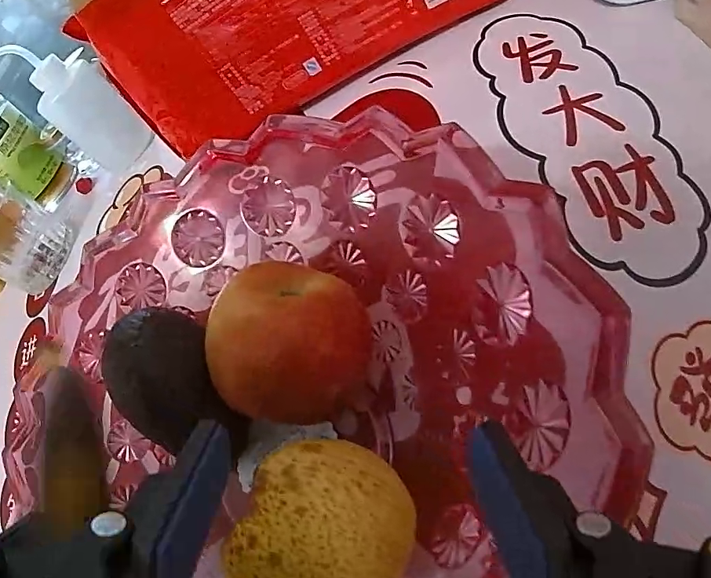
Q: If you measured straight from the dark avocado at (156,382) to the spotted yellow pear at (319,535) with a ruler, what would you get?
A: ~9.3 cm.
Q: If you measured straight from the point at (558,540) to the red-yellow apple at (288,344) with a ruler, what would you get?
A: ~11.7 cm.
Q: If you measured straight from the point at (557,445) to the point at (689,276) with a ruler, what would you get?
A: ~11.2 cm.
Q: If you measured straight from the point at (158,77) to the point at (187,266) with a ruler, what would you get?
A: ~12.9 cm.
